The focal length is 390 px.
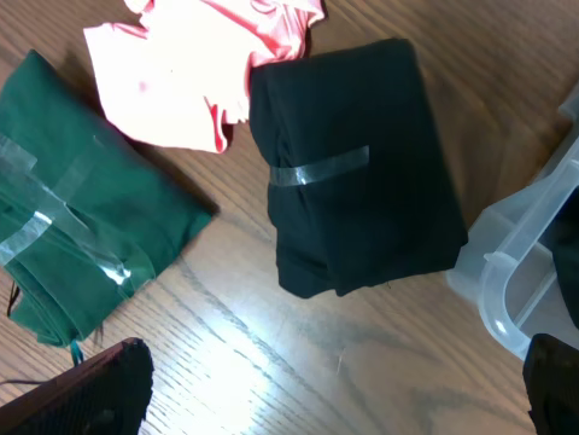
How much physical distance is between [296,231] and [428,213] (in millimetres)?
95

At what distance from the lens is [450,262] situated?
10.77 inches

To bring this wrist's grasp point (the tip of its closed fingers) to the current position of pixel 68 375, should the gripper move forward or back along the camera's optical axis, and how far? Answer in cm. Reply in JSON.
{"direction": "back", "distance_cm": 1.7}

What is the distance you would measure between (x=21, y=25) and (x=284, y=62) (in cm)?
23.0

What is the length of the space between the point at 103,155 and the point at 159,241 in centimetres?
7.6

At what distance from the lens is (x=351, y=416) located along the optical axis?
0.30 metres

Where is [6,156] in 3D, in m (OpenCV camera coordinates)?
(-0.191, -0.041, 0.285)

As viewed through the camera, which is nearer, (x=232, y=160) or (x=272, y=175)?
(x=272, y=175)

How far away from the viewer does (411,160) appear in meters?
0.27

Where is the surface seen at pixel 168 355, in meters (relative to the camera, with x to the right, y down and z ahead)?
(-0.094, 0.108, 0.316)

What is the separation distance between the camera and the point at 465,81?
31.0 cm

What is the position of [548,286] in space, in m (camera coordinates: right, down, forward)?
(0.207, 0.056, 0.292)

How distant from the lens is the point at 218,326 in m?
0.31

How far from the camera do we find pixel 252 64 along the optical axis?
11.13 inches

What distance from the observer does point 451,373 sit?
0.30 m

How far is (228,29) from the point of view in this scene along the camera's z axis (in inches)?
10.97

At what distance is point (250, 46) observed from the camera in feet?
0.91

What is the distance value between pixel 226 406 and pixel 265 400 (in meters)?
0.03

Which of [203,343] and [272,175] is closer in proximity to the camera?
[272,175]

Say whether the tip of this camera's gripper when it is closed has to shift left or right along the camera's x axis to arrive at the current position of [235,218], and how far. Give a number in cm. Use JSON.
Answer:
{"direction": "left", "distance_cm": 5.1}

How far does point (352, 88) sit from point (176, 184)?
0.16 m

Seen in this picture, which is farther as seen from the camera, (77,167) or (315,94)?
(77,167)

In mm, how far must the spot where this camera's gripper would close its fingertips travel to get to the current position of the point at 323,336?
220

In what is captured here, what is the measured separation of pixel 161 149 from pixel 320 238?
154 millimetres

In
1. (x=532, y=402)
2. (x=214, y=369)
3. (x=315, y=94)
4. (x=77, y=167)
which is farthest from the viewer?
(x=214, y=369)

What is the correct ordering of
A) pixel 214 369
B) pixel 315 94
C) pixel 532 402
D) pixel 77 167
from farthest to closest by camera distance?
1. pixel 214 369
2. pixel 77 167
3. pixel 315 94
4. pixel 532 402

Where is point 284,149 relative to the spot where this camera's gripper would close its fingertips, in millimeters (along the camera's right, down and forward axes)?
(-12, -81, 177)
